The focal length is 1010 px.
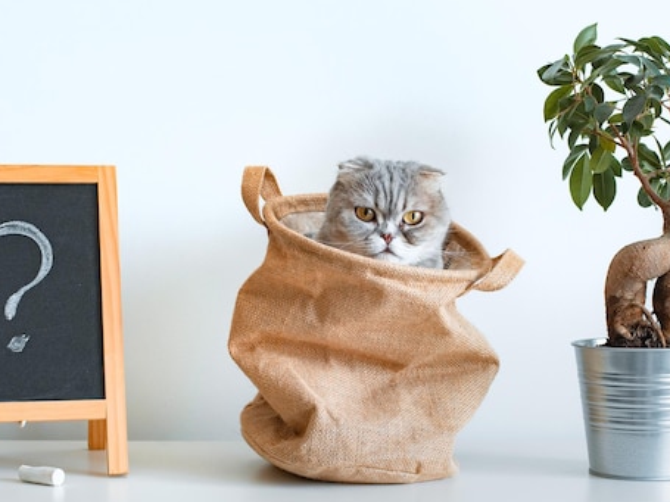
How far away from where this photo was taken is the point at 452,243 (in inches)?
57.8

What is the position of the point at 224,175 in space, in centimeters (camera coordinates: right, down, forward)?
(-18, -12, 168)

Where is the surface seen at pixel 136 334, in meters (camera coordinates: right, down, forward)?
(-0.33, 0.14, 1.68)

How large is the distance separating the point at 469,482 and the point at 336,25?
0.80m

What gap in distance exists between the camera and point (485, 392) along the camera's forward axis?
4.31 ft

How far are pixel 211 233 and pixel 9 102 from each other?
394 mm

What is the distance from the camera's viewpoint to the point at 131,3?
167 centimetres

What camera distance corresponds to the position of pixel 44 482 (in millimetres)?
1260

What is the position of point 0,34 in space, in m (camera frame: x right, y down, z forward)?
(-0.55, -0.36, 1.66)

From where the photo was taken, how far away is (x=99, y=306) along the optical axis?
4.46 ft

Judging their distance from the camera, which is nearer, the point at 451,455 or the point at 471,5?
the point at 451,455

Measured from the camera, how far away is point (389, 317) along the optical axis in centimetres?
126

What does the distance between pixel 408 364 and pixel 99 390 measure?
41 centimetres

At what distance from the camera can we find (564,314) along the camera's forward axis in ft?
5.57

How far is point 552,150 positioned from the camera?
1702mm

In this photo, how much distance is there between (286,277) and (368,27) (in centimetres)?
59

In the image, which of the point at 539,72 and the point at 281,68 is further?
the point at 281,68

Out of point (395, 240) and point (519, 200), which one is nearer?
point (395, 240)

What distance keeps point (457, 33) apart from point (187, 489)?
0.89 meters

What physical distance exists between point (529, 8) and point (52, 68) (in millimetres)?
801

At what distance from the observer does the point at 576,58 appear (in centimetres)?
133
